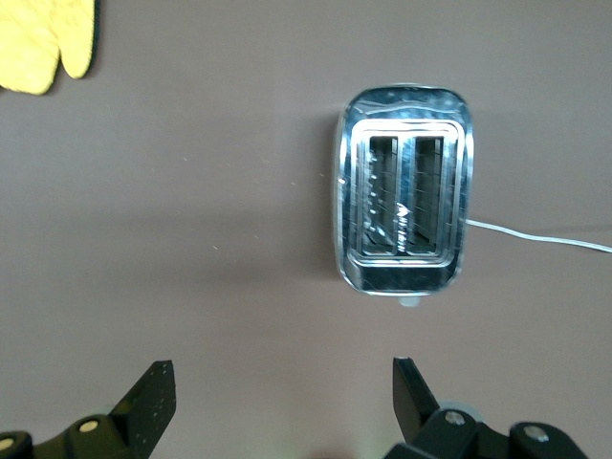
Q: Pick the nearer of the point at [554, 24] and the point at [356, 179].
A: point at [356, 179]
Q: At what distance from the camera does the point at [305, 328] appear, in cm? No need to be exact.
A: 65
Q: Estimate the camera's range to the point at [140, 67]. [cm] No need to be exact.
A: 58
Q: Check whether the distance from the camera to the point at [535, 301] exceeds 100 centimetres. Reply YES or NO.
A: NO
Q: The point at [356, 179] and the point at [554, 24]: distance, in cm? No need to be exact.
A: 43
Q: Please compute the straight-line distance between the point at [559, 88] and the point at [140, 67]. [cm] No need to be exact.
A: 66
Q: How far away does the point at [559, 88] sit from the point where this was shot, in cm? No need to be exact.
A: 57
